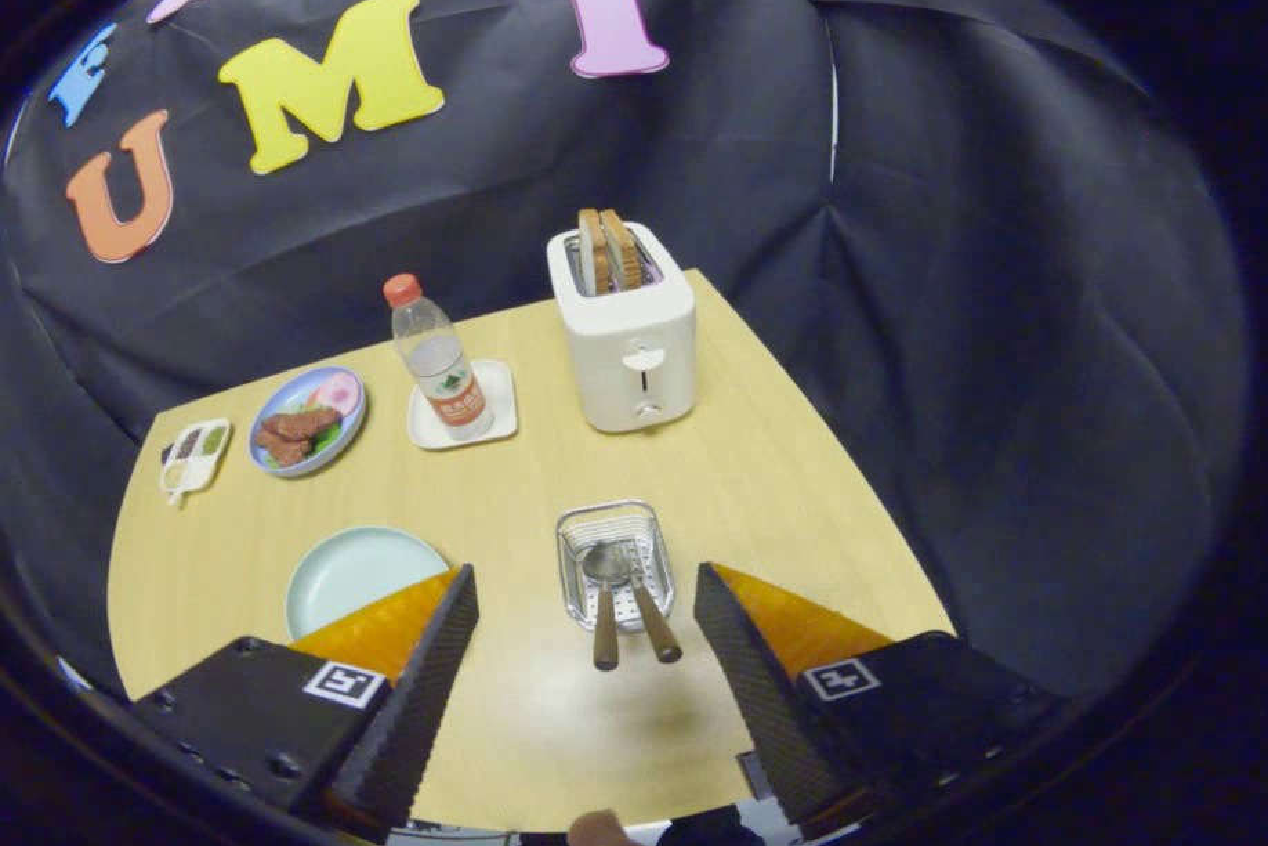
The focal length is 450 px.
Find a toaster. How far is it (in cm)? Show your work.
Position in the image: (633, 326)
Edge pixels: (567, 338), (693, 308)
Apparent size = √((693 - 567)² + (338 - 308)²) = 130 px
True size ≈ 11.3 cm
Depth = focal length × true size / apparent size = 450 × 11.3 / 130 = 39.1 cm
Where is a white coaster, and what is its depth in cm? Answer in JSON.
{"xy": [430, 437], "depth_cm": 50.4}
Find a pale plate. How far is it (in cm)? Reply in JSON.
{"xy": [369, 561], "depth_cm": 37.7}
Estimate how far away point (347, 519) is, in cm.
42.6
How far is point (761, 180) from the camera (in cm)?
71.5
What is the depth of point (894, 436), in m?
0.762
